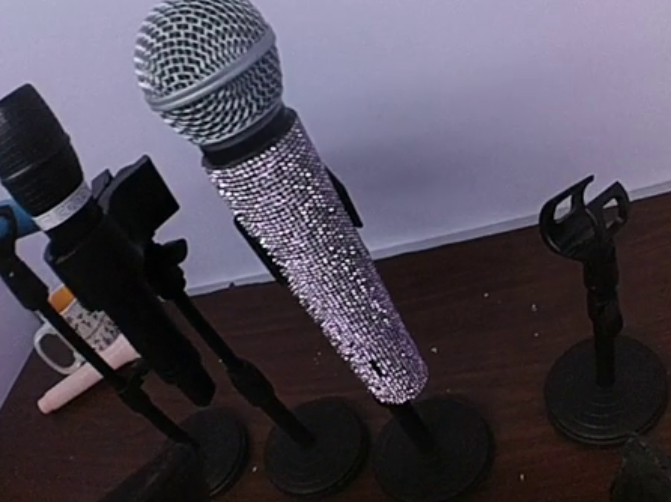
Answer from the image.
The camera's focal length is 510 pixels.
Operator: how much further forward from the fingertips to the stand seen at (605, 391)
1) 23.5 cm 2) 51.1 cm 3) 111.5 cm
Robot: 1
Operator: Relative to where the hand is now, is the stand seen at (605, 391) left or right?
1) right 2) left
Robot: 1
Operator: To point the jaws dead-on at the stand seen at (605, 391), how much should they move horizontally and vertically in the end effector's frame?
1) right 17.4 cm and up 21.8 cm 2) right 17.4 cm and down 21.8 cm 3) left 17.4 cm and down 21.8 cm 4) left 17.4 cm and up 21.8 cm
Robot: 2
